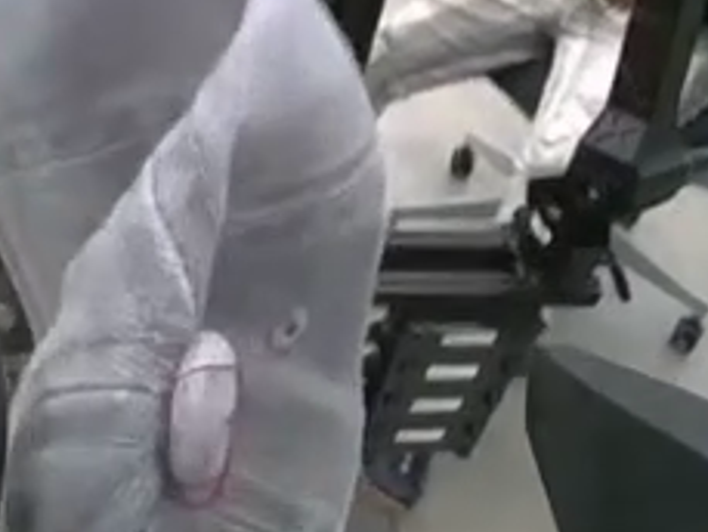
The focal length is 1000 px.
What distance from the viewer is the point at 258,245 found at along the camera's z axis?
0.110 meters

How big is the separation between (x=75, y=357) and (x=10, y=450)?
1.3 centimetres

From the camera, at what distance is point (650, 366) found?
2166mm

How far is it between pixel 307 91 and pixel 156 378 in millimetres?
36

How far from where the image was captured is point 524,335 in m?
0.876

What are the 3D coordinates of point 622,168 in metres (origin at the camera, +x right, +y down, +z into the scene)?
(0.192, -0.073, 0.782)

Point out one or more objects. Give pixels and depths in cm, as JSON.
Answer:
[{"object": "hat", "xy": [156, 347], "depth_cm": 9.9}]

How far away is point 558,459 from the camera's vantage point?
10.5cm

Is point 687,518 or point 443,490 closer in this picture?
point 687,518

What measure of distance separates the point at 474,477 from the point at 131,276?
5.888 feet

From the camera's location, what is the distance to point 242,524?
11.1cm

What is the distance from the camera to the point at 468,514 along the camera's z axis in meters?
1.776

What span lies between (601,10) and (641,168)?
972 mm

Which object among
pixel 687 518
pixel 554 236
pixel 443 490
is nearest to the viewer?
pixel 687 518

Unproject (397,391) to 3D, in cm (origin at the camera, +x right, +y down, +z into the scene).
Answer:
(3.2, 10.5, 88.4)

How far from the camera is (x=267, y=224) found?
0.363 ft

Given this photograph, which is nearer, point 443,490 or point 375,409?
point 375,409

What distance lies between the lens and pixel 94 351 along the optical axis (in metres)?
0.097
